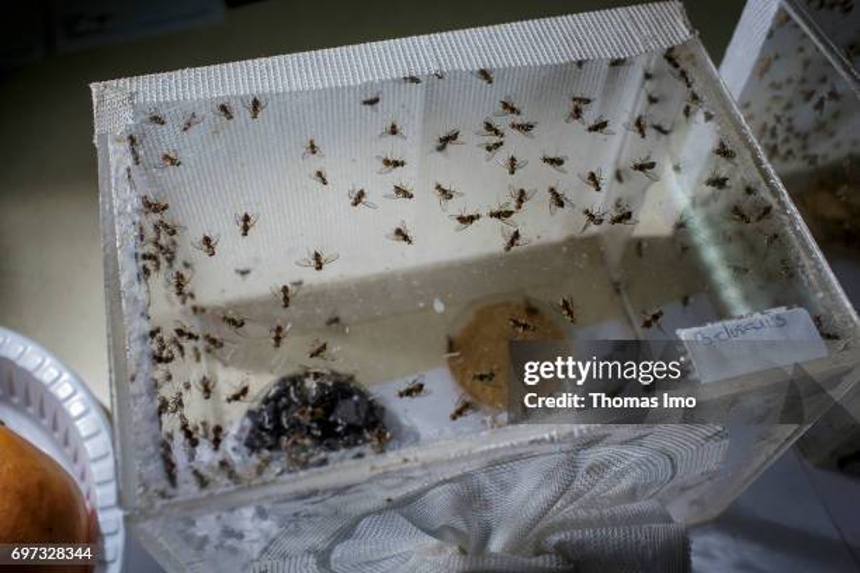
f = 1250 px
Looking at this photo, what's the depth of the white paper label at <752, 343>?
Around 40.4 cm.

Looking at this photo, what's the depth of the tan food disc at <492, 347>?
Around 52.7 cm.

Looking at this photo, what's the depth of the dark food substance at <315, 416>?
Around 48.9 cm.

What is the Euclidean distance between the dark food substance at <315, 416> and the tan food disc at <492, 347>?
Around 8.5 cm.

